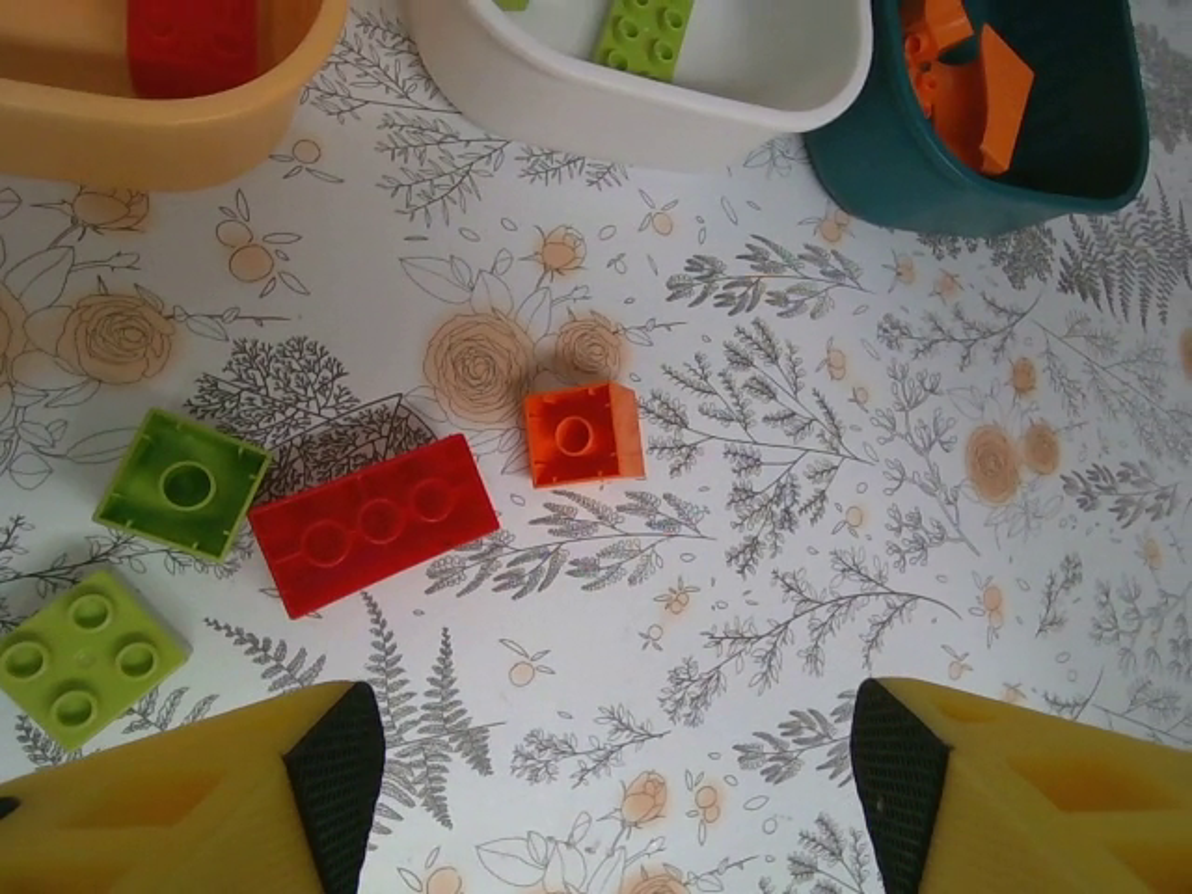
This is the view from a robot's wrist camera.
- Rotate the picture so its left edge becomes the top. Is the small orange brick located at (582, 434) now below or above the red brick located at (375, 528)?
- below
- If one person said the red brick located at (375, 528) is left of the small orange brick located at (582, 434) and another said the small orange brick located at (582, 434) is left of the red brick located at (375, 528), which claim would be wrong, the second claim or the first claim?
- the second claim
